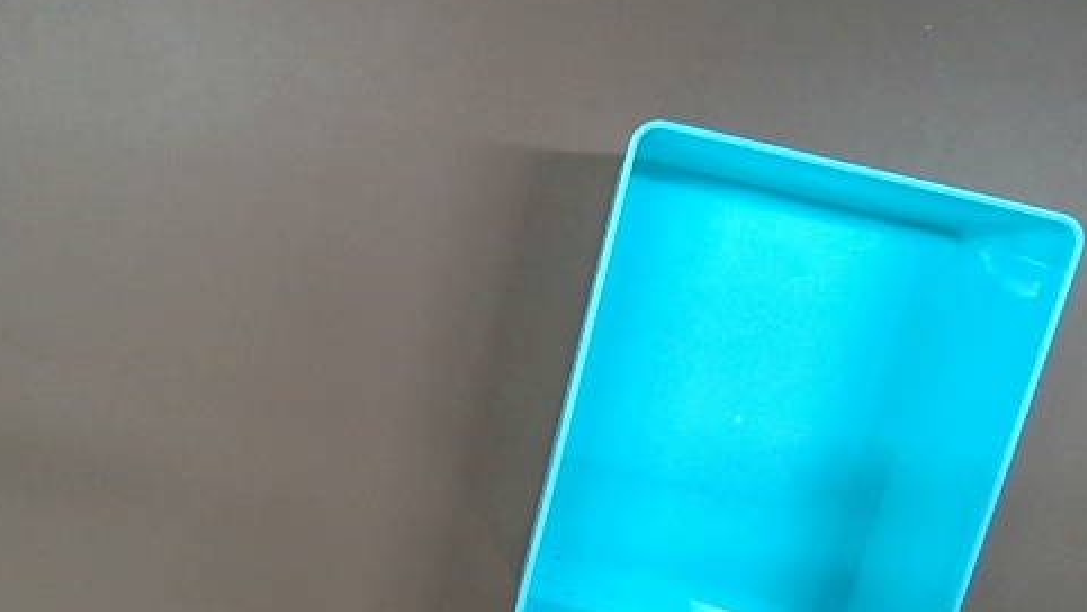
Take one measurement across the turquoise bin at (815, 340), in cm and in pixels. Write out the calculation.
Physical span ~ 25.1 cm
Edges: (568, 397), (996, 501)
Span in pixels = sqrt((996 - 568)**2 + (501 - 397)**2) = 440 px
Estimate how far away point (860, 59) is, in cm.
52.9
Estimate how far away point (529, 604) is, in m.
0.584
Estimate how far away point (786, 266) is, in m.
0.549
